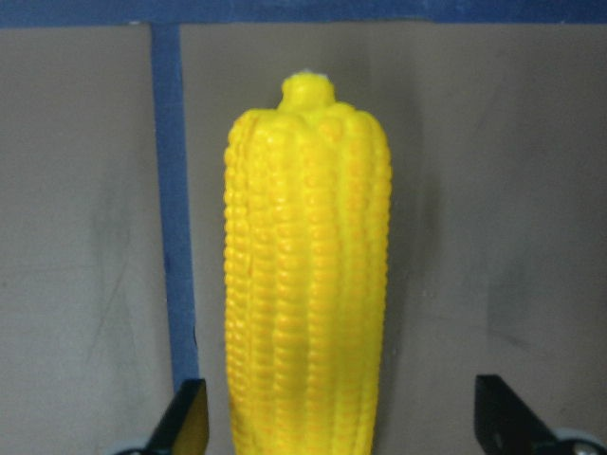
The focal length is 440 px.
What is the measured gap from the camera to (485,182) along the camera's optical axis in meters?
0.160

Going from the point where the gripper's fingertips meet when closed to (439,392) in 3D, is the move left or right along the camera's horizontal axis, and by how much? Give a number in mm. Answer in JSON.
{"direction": "right", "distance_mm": 41}

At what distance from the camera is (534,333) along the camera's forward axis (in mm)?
172

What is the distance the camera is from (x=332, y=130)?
0.377ft

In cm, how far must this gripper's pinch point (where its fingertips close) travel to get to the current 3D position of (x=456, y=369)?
4.9

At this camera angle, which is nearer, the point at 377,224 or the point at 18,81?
the point at 377,224

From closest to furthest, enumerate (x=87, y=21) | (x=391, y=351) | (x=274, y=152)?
(x=274, y=152) → (x=87, y=21) → (x=391, y=351)

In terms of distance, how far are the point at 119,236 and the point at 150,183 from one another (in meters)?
0.022

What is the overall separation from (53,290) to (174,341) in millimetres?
47

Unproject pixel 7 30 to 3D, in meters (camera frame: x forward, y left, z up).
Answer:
(0.142, 0.097, 0.065)

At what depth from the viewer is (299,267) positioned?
0.117 m

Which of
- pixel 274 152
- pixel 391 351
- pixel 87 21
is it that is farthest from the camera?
pixel 391 351

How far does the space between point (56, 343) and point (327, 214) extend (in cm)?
11.7

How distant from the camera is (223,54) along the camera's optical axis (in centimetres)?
14.7

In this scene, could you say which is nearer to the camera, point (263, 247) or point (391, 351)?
point (263, 247)

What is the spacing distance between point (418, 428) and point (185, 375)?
95mm

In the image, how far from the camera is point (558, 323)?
0.172m

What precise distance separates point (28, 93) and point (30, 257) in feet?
0.185

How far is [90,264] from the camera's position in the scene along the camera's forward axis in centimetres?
15.7

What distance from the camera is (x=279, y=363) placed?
12.2 cm

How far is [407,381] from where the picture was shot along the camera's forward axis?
0.173 m

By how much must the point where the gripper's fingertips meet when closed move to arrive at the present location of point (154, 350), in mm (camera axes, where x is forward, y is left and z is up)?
(4, 68, 13)

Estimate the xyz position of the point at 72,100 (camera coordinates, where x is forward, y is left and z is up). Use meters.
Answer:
(0.147, 0.078, 0.043)

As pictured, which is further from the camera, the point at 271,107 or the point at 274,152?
the point at 271,107

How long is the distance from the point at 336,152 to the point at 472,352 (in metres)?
0.106

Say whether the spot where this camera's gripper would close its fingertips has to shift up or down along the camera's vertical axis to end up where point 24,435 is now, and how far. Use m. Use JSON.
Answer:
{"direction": "down", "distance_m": 0.021}

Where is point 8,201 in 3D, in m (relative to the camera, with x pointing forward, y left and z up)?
(0.152, 0.103, 0.010)
